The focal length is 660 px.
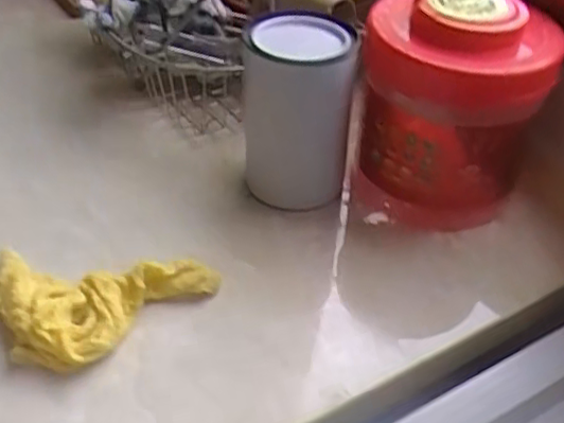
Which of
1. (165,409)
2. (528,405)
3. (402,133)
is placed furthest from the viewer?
(402,133)

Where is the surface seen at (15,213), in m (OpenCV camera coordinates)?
(-0.241, 0.002, 0.599)

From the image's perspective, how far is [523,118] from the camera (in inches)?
21.79

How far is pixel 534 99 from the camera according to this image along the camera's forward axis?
1.810 feet

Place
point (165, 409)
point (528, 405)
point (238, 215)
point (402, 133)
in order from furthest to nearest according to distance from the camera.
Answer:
point (238, 215)
point (402, 133)
point (528, 405)
point (165, 409)

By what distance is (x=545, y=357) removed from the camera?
0.530 meters

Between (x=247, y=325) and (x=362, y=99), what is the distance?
0.232 metres

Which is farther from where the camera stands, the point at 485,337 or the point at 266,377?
the point at 485,337

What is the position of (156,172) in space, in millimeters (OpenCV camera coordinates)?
(-131, -41, 692)

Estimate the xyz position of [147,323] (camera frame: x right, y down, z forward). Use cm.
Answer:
(-10.4, 8.7, 51.1)

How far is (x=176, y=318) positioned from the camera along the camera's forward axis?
0.515 m

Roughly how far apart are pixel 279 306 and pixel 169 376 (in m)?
0.110

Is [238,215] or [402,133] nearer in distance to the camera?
[402,133]

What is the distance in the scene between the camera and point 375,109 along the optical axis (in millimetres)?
605

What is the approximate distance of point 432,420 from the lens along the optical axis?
483 millimetres

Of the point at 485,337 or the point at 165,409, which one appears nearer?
the point at 165,409

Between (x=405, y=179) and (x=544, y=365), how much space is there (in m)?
0.190

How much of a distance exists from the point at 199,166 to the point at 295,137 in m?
0.114

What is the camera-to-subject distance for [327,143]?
2.043 ft

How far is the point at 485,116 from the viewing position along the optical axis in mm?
554

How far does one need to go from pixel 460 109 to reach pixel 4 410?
423mm

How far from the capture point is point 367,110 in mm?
607

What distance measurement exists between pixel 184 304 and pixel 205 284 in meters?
0.023
